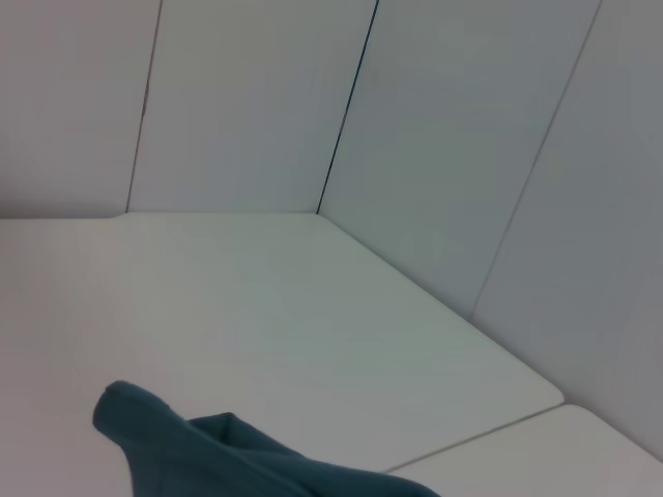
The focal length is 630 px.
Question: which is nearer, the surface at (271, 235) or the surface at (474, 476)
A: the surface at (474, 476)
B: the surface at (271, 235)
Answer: A

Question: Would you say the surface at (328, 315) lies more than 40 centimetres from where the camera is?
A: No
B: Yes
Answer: B

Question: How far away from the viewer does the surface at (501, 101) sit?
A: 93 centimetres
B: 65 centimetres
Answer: A

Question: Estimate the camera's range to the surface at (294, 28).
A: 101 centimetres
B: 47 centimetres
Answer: A

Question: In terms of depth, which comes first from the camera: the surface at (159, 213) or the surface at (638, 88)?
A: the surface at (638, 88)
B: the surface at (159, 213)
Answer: A

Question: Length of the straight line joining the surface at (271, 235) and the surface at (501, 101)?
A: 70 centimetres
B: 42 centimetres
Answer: B

